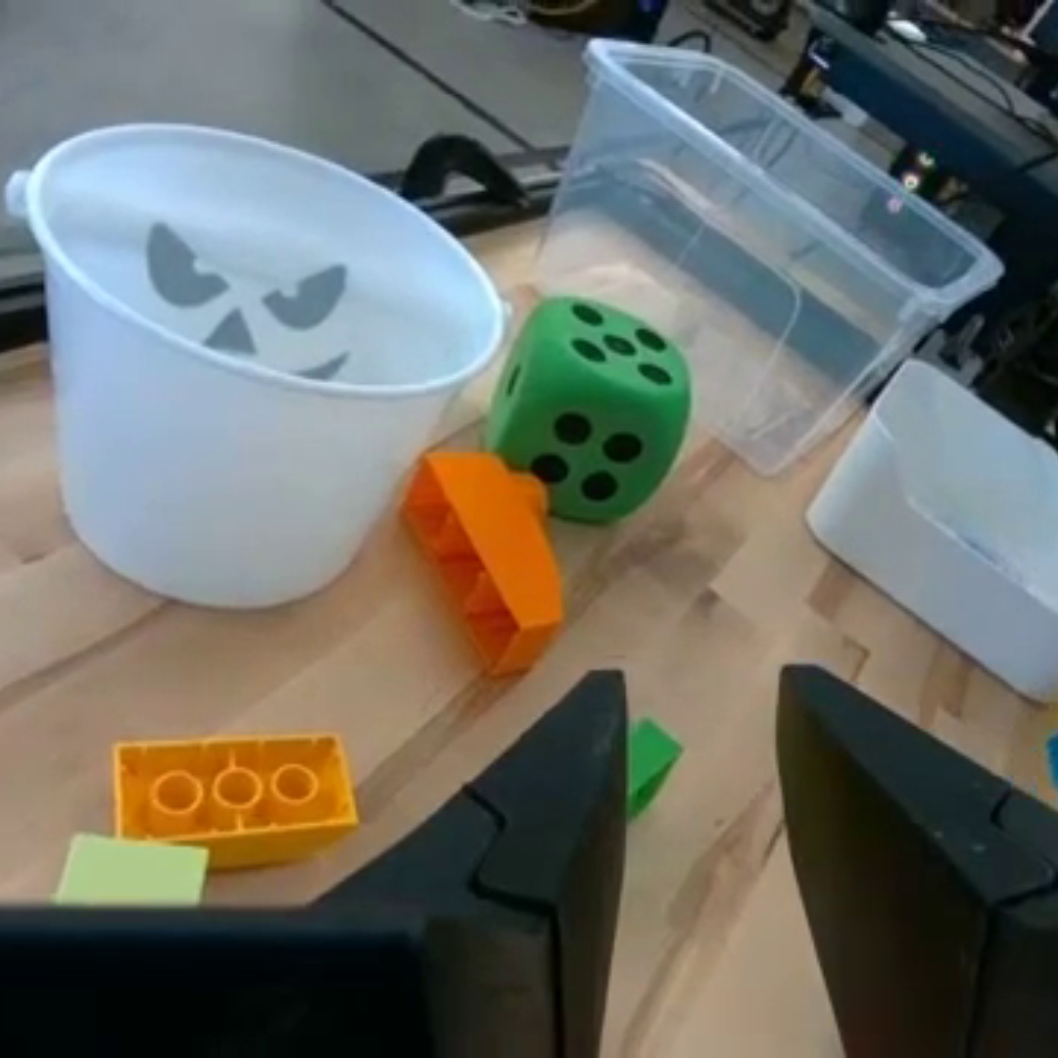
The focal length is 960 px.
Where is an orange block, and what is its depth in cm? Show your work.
Pixel: (474, 501)
Opposite edges: (441, 581), (541, 527)
Size in the image = sqrt((541 - 441)^2 + (581 - 527)^2) = 114 px
Real size: about 4.8 cm
Depth = focal length * real size / size in the image = 960 * 4.8 / 114 = 40.4 cm
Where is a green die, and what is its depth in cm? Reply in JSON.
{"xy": [592, 407], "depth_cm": 42.1}
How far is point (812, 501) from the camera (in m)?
0.585
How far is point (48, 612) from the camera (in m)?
0.310
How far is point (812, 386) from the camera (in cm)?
54.3
